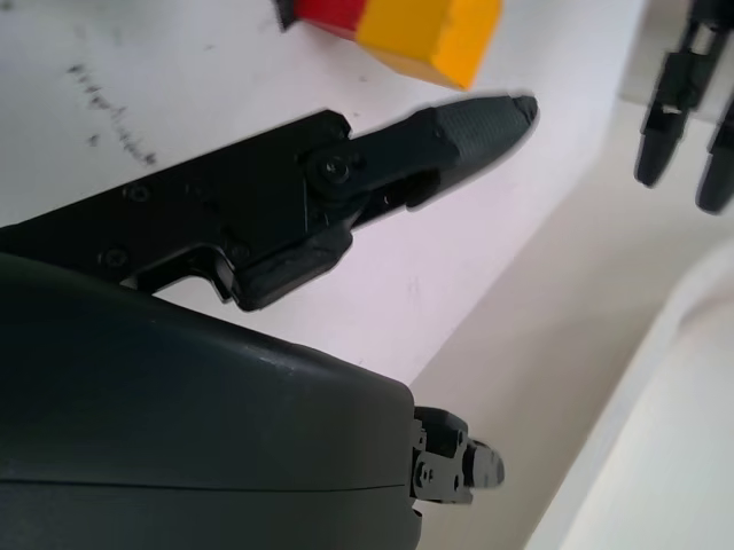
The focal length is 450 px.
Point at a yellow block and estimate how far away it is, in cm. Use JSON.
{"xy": [434, 40], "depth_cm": 20.6}
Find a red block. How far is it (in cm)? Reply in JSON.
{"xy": [337, 16], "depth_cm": 23.5}
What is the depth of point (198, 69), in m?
0.227
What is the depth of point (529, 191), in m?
0.733
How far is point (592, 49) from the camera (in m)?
0.648
